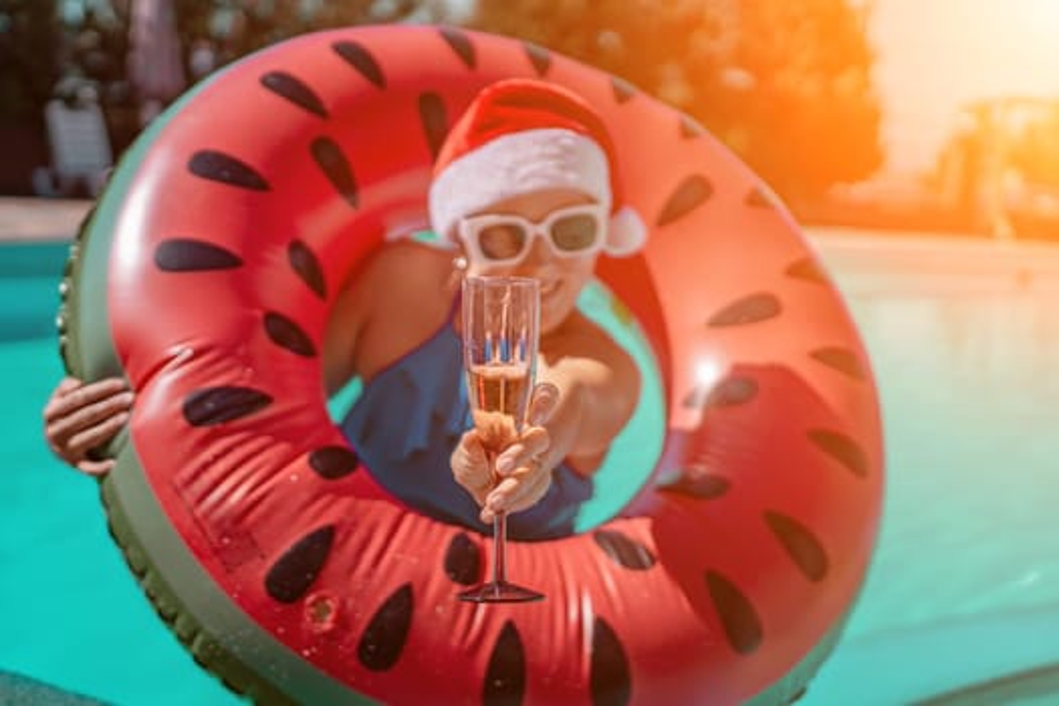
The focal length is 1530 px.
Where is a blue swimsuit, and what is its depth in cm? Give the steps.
Position in the image: (428, 438)
Endpoints: (368, 384), (565, 535)
Apparent span = sqrt((565 - 368)^2 + (535 - 384)^2) = 248 px
True span ≈ 27.0 cm
Distance = focal length * true span / apparent span = 1530 * 27.0 / 248 = 166.6 cm
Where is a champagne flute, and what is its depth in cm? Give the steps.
Position in the image: (501, 390)
Endpoints: (501, 277), (501, 600)
Apparent span = 600 - 277 = 323 px
True span ≈ 23.3 cm
Distance = focal length * true span / apparent span = 1530 * 23.3 / 323 = 110.4 cm
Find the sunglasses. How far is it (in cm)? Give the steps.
Position in the image: (523, 230)
Endpoints: (462, 239), (604, 226)
Apparent span = sqrt((604 - 462)^2 + (239 - 226)^2) = 143 px
True span ≈ 14.1 cm
Distance = focal length * true span / apparent span = 1530 * 14.1 / 143 = 150.9 cm
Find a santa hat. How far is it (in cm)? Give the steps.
Position in the image: (529, 158)
Endpoints: (444, 144), (616, 172)
Apparent span = sqrt((616 - 444)^2 + (172 - 144)^2) = 174 px
True span ≈ 17.3 cm
Distance = focal length * true span / apparent span = 1530 * 17.3 / 174 = 152.1 cm
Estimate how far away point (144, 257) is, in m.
1.40
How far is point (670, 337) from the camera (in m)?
1.63
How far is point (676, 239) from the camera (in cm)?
165.4
